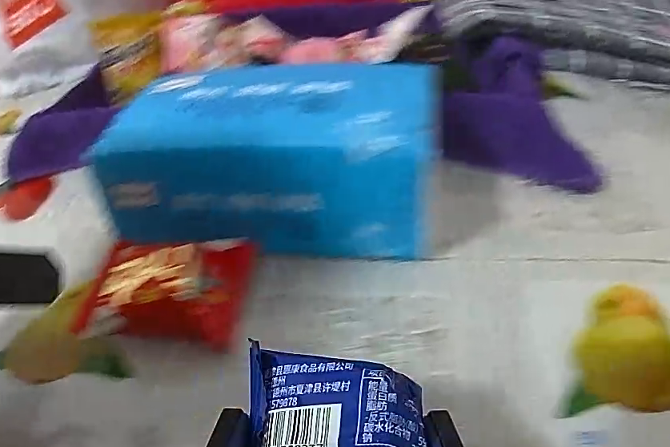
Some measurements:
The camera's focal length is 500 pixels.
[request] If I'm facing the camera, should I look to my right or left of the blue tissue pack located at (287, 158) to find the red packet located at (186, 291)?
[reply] right
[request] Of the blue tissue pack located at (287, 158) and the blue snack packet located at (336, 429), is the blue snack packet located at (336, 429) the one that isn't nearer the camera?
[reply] no
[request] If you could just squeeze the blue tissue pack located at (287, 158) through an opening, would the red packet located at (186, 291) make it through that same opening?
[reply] yes
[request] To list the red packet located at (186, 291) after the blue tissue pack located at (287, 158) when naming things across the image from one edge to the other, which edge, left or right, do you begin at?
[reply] right
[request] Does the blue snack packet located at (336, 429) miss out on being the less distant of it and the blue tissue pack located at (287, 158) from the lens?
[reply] no
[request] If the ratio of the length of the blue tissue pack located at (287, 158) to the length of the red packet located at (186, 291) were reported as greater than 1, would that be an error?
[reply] no
